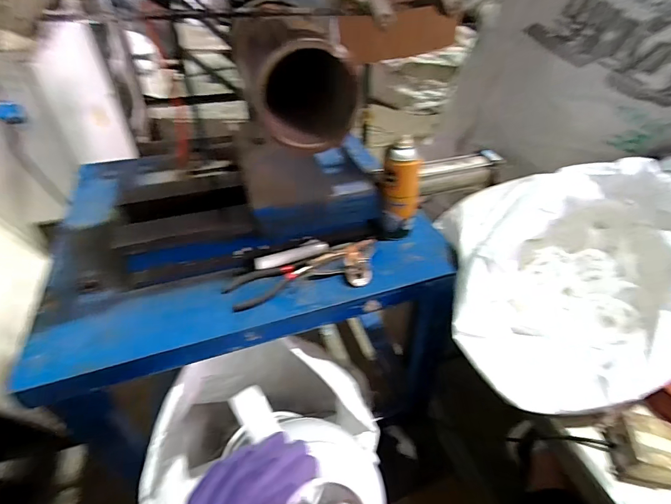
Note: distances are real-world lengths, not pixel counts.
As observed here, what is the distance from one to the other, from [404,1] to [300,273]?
410 millimetres

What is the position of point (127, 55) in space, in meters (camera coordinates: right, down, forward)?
(-1.093, -1.038, 2.117)

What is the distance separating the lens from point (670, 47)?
1.961 feet

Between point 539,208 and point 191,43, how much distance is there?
5.604 feet

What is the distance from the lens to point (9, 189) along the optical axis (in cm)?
115.9

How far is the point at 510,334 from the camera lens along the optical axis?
54.7 centimetres

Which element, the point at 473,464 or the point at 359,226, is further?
the point at 473,464

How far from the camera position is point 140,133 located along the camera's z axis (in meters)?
2.108

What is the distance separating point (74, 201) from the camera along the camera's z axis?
82.5 centimetres

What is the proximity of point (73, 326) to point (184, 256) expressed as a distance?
171mm

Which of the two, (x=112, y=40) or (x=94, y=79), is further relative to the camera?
(x=112, y=40)

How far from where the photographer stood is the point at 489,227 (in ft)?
1.922

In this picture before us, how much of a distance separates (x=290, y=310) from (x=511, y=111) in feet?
2.234

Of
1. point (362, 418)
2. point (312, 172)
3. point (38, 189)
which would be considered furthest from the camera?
point (38, 189)

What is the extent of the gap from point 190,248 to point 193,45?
1489mm

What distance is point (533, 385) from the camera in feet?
1.618

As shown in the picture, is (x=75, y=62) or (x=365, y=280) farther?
(x=75, y=62)

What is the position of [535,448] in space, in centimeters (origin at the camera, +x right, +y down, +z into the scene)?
(46.3, 45.4, 84.5)

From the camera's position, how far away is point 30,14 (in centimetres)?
33.2

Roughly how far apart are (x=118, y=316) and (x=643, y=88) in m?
0.977

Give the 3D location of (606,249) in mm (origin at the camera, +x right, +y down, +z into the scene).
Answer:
(453, -4, 600)

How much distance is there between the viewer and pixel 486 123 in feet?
3.010

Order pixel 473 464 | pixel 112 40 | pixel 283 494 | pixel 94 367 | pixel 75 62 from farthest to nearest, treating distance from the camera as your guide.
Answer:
pixel 112 40 → pixel 75 62 → pixel 473 464 → pixel 94 367 → pixel 283 494
